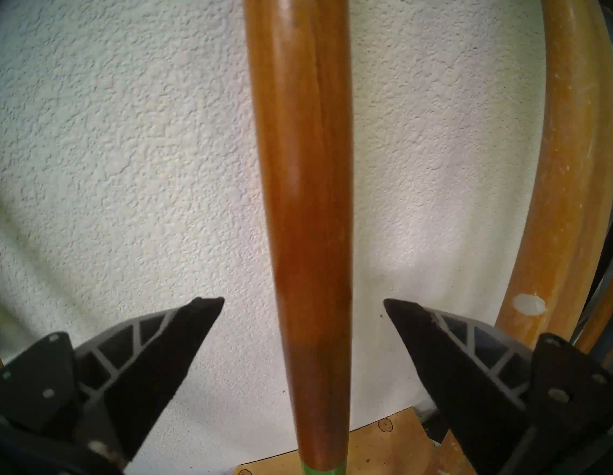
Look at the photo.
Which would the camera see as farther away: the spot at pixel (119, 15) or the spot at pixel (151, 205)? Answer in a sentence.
Between the spot at pixel (151, 205) and the spot at pixel (119, 15), the one that lies farther from the camera is the spot at pixel (151, 205).
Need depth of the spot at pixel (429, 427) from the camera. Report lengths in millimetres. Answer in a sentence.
The scene depth at the spot at pixel (429, 427) is 532 mm.
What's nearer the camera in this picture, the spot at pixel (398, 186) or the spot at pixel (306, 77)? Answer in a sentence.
The nearer to the camera, of the spot at pixel (398, 186) and the spot at pixel (306, 77), is the spot at pixel (306, 77).
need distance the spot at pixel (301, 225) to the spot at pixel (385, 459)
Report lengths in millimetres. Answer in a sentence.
The spot at pixel (385, 459) lies at a distance from the spot at pixel (301, 225) of about 544 mm.
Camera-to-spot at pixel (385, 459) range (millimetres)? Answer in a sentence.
From where the picture was taken, the spot at pixel (385, 459) is about 413 mm away.
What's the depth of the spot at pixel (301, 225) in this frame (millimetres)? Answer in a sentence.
The spot at pixel (301, 225) sits 76 mm from the camera.
